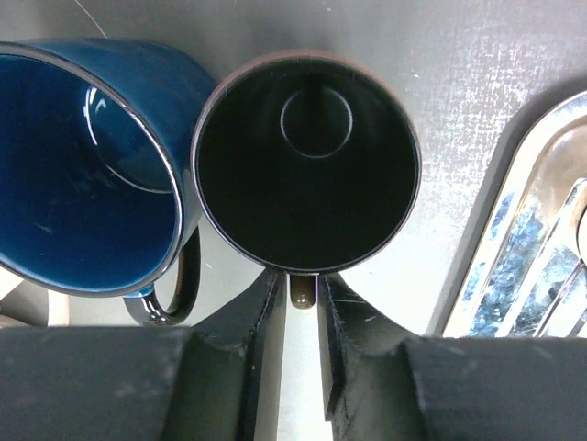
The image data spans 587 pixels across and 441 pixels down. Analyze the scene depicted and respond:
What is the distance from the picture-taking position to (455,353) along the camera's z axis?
32 mm

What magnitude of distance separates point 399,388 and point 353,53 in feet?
0.524

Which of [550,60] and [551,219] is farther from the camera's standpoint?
[551,219]

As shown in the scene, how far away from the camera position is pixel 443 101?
16.9 cm

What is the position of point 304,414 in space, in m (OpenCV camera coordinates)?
(0.006, 0.164, 0.303)

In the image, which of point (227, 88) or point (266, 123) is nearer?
point (227, 88)

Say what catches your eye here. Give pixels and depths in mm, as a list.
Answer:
- round black mug (307, 165): 171 mm
- glossy dark blue mug (83, 175): 174 mm

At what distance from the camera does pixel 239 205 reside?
0.419 feet

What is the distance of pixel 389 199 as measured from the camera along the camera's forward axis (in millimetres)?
120

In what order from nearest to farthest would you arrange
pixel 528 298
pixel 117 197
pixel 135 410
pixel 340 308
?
pixel 135 410, pixel 340 308, pixel 117 197, pixel 528 298

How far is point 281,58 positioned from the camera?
0.307 ft

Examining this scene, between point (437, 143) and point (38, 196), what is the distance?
0.184m

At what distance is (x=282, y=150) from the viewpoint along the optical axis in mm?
170

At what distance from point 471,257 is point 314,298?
0.122 meters

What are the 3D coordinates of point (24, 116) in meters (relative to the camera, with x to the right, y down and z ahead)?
(-0.105, -0.040, 0.136)

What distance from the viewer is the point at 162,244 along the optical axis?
0.481 feet

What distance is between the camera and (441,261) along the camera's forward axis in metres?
0.214

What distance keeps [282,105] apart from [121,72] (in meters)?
0.075
